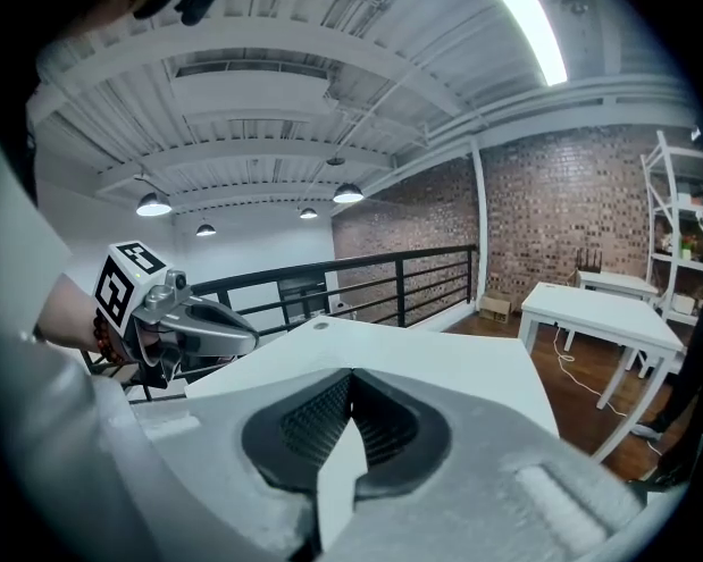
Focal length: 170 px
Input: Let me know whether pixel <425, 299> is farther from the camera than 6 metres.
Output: no
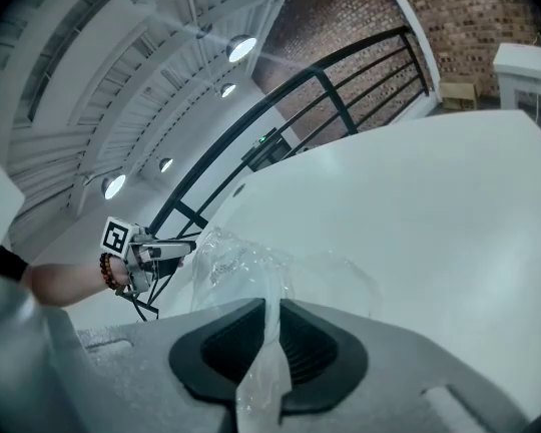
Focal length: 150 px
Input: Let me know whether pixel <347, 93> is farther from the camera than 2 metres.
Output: yes
